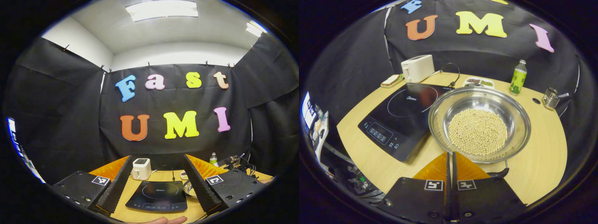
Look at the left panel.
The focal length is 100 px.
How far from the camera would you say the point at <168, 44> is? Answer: about 172.7cm
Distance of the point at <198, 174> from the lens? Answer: about 7.5cm
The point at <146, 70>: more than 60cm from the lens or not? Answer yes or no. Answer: yes
